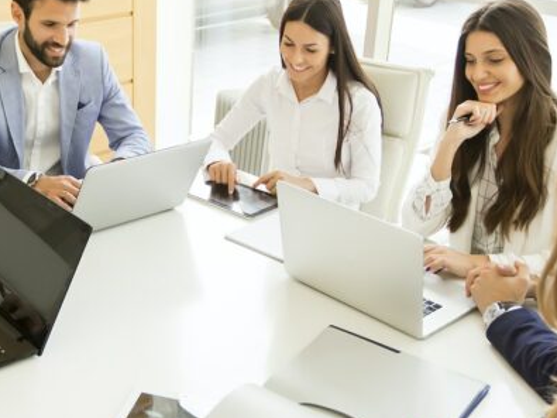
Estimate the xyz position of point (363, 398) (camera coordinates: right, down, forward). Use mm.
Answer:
(138, 319, 1426)

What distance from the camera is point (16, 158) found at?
2.64m

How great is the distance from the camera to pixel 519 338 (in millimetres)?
1606

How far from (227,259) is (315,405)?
2.00ft

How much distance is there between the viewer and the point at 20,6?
2.53 m

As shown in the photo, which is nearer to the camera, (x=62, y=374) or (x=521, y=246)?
(x=62, y=374)

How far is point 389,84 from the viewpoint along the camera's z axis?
2.70m

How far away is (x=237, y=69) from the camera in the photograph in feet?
15.6

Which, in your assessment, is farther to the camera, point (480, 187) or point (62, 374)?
point (480, 187)

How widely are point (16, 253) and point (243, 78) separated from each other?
3299 millimetres

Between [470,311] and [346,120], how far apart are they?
0.98 metres

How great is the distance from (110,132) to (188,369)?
149 centimetres

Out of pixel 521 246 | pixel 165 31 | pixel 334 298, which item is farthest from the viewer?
pixel 165 31

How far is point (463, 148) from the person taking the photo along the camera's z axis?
7.71 ft

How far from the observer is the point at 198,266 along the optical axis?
74.9 inches

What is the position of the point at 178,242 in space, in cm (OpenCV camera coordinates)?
(-25, 8, 203)

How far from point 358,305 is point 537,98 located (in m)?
0.87

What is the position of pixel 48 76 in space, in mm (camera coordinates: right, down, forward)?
(-766, -439, 2690)

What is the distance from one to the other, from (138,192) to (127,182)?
0.07m

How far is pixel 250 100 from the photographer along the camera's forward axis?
2.86 metres

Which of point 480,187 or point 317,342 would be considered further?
point 480,187

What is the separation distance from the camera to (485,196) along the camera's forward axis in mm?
2318

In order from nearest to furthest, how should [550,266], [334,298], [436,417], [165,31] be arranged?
1. [550,266]
2. [436,417]
3. [334,298]
4. [165,31]
